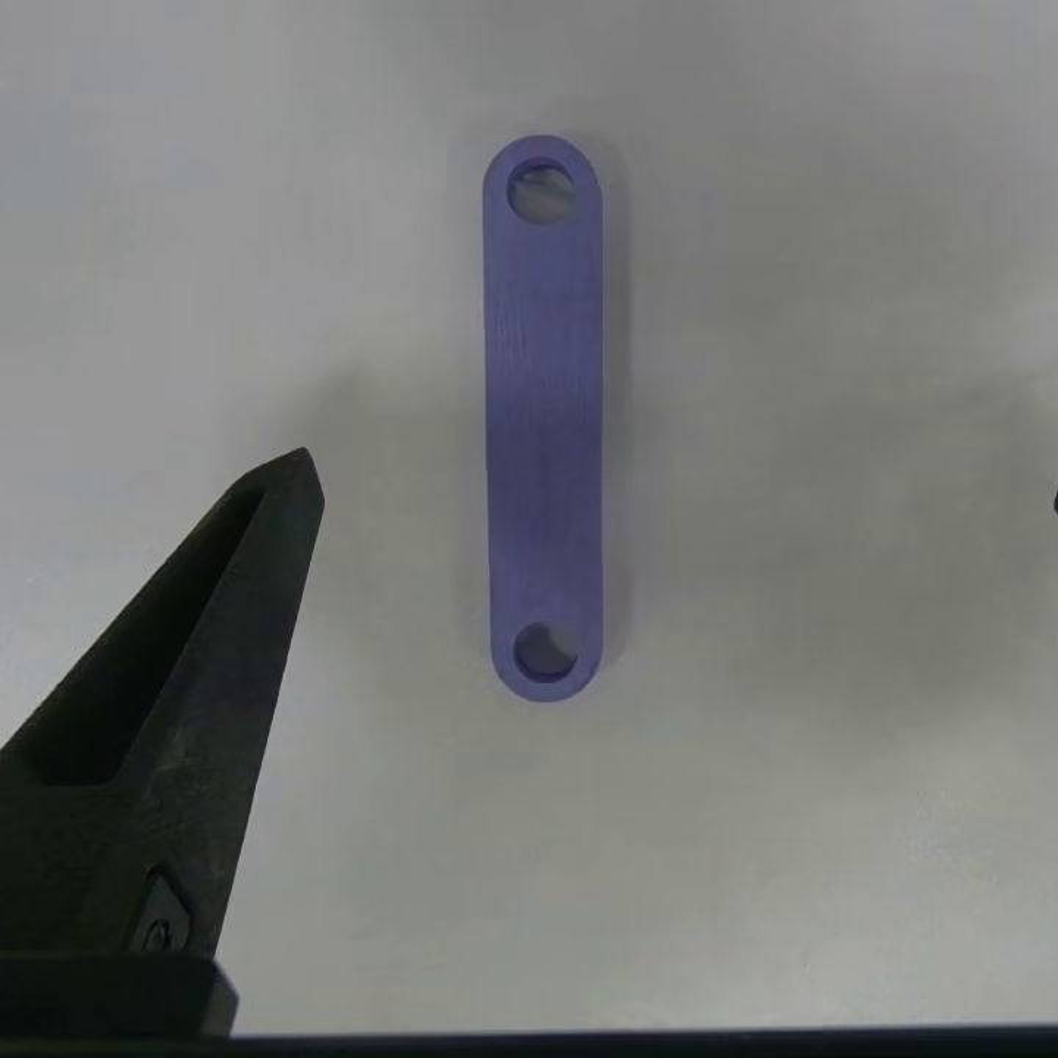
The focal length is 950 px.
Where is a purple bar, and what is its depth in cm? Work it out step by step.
Pixel: (545, 419)
Endpoints: (541, 135), (549, 701)
Span in pixels = √((549 − 541)² + (701 − 135)²) = 566 px
Real span ≈ 8.8 cm
Depth = focal length × real span / span in pixels = 950 × 8.8 / 566 = 14.8 cm
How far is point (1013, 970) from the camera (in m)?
0.165
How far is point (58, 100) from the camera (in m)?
0.154
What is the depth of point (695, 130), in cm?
15.3
